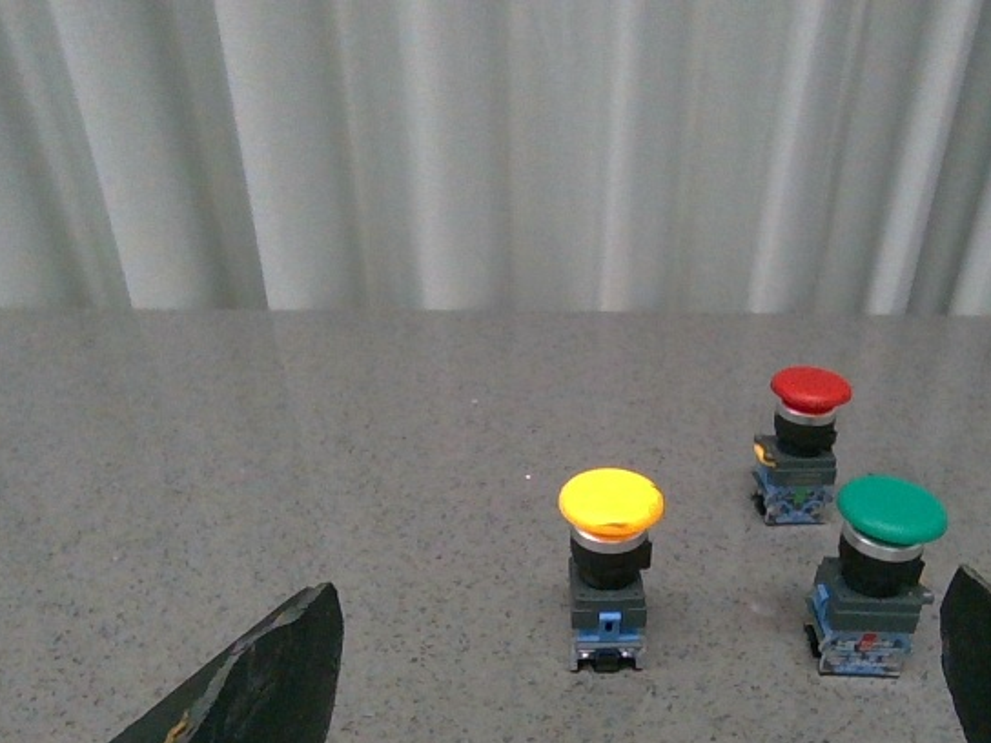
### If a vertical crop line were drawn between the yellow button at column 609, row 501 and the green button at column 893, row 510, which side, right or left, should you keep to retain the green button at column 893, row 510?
right

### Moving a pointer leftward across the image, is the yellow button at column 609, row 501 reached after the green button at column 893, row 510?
yes

